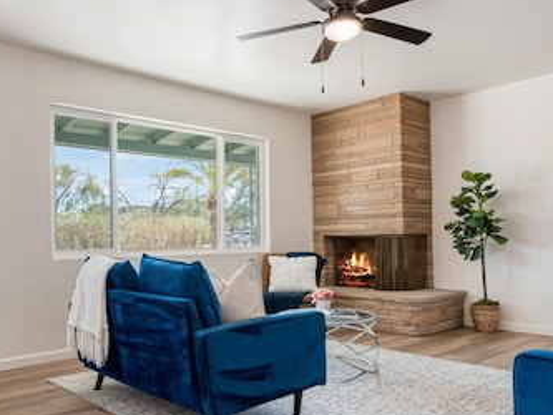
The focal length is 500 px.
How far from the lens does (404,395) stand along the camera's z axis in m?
3.08

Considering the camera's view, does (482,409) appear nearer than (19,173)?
Yes

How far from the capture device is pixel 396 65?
4.61m

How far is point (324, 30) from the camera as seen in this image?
10.4 feet

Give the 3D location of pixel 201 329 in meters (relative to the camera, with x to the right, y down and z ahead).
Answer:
(-0.36, 0.59, 2.32)

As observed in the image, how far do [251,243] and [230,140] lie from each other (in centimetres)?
122

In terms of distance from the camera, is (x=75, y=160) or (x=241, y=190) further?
(x=241, y=190)

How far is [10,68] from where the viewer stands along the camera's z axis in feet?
12.7

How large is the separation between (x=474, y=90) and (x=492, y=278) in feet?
6.61

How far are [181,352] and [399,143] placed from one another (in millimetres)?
3864

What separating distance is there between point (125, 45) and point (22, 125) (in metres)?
1.04

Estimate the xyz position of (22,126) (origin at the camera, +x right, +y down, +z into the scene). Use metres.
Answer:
(-2.04, -0.64, 3.90)

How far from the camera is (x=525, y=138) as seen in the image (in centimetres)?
517

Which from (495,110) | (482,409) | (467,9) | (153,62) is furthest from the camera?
(495,110)

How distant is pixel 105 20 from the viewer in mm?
3492

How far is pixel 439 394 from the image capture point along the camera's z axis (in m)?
3.12

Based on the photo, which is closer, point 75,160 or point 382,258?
point 75,160

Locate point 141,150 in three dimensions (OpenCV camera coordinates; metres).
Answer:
(-1.34, -0.56, 4.86)

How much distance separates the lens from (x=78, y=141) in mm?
4370

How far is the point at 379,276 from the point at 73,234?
3280mm

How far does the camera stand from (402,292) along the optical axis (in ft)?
17.4

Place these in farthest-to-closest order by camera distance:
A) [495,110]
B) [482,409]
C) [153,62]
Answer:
[495,110]
[153,62]
[482,409]

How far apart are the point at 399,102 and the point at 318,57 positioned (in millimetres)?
2243
